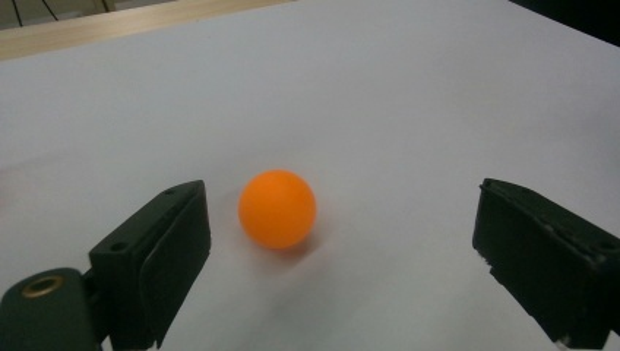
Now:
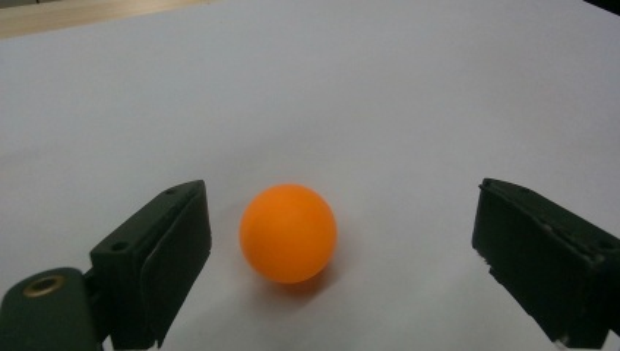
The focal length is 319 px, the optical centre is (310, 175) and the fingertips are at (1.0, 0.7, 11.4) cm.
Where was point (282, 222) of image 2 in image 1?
[272, 200]
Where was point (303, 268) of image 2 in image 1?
[290, 235]
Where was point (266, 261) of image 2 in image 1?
[261, 230]
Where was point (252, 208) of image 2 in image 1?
[247, 190]
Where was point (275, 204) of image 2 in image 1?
[266, 186]
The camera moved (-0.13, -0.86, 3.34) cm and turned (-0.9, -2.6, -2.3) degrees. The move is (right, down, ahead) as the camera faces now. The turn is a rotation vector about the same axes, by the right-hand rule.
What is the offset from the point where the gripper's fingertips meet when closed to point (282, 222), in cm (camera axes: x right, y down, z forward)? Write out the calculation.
Match in image 1: (272, 200)
Lens distortion: small
Without the rotation = (272, 200) rotated by (0.9, 2.6, 2.3) degrees = (286, 194)
Disparity in y = 194 - 222 = -28 px
Pixels from centre = 194 - 175 = 19 px
Depth = (focal length × move down - pixels from centre × move ahead) / disparity = (319 × (-0.86) - 19 × 3.34) / (-28) = (-274.34 - 63.46) / (-28) = -337.8 / (-28) = 12.1 cm
Right of the camera = (x - centre x) × depth / focal length = (282 - 310) × 12.1 / 319 = -1.1 cm
Down from the camera = (y - centre y) × depth / focal length = (222 - 175) × 12.1 / 319 = 1.8 cm
Offset = (right, down, depth) - fingertips = (-1.1, 1.8, 12.1) - (1.0, 0.7, 11.4) = (-2.1, 1.1, 0.7) cm
Would closing now pinch that exact spot? maybe
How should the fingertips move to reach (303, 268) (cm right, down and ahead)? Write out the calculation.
Match in image 1: (290, 235)
Lens distortion: small
Without the rotation = (290, 235) rotated by (0.9, 2.6, 2.3) degrees = (302, 229)
Disparity in y = 229 - 268 = -39 px
Pixels from centre = 229 - 175 = 54 px
Depth = (focal length × move down - pixels from centre × move ahead) / disparity = (319 × (-0.86) - 54 × 3.34) / (-39) = (-274.34 - 180.36) / (-39) = -454.7 / (-39) = 11.7 cm
Right of the camera = (x - centre x) × depth / focal length = (303 - 310) × 11.7 / 319 = -0.3 cm
Down from the camera = (y - centre y) × depth / focal length = (268 - 175) × 11.7 / 319 = 3.4 cm
Offset = (right, down, depth) - fingertips = (-0.3, 3.4, 11.7) - (1.0, 0.7, 11.4) = (-1.3, 2.7, 0.3) cm
Would closing now pinch that exact spot? no
